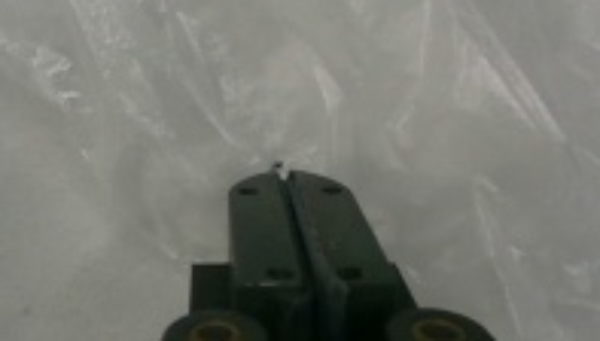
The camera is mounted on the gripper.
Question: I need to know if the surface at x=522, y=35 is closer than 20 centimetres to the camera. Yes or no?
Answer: Yes

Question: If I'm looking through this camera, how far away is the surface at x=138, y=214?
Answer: 11.0 centimetres

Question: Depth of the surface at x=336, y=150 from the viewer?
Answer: 10.5 centimetres

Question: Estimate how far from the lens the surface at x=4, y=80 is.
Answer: 11.6 centimetres

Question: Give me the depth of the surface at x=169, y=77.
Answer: 10.1 centimetres

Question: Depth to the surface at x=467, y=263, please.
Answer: 10.1 centimetres

